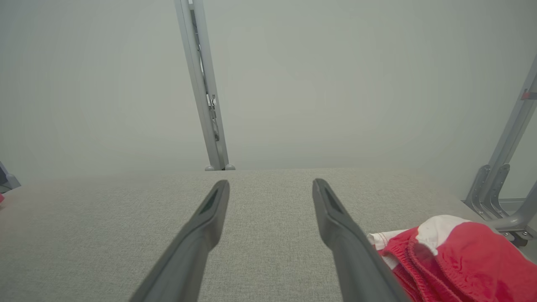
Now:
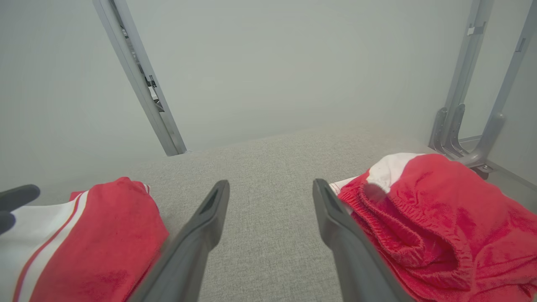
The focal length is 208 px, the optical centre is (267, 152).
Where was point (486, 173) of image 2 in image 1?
[525, 240]
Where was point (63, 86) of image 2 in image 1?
[135, 90]
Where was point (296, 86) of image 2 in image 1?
[340, 121]
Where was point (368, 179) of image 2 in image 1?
[417, 238]
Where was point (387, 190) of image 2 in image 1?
[435, 253]
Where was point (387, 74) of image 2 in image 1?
[433, 123]
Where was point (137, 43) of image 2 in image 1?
[206, 64]
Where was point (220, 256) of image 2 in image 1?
[274, 279]
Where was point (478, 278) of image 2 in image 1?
out of view
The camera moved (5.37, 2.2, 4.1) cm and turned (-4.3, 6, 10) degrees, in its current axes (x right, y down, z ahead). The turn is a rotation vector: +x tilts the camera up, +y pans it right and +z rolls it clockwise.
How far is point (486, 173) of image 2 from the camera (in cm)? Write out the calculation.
Same point in image 1: (525, 240)
Lens distortion: too large to triangulate
Estimated depth ≈ 68.7 cm
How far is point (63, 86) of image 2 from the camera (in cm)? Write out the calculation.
Same point in image 1: (135, 90)
Lens distortion: too large to triangulate
Estimated depth ≈ 59.1 cm
